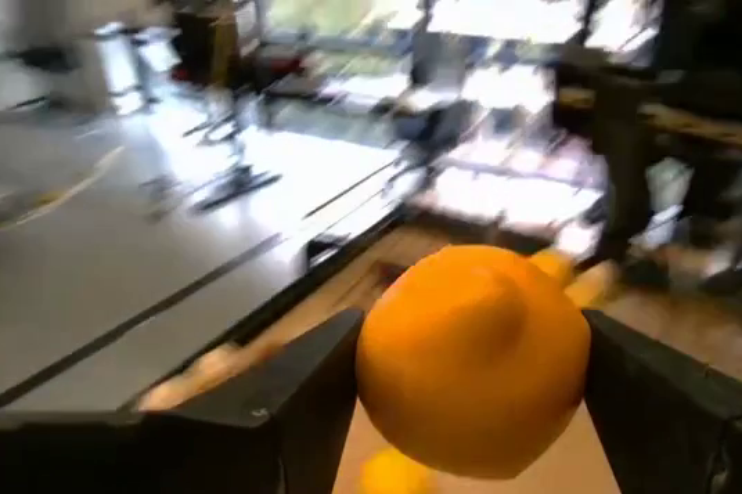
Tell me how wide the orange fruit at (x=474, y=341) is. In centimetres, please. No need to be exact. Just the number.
5

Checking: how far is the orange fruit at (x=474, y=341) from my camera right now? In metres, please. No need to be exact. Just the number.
0.08

